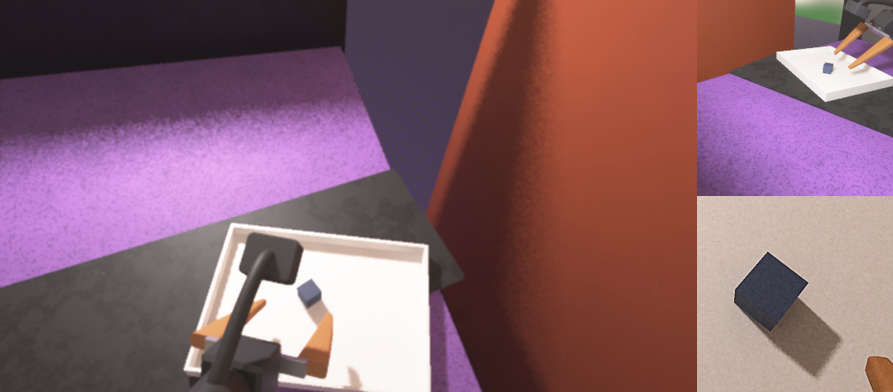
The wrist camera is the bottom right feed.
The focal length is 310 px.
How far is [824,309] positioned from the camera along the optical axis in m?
0.155

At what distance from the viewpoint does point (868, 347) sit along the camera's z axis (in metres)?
0.155

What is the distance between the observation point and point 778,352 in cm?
14.4

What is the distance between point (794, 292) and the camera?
5.12 inches
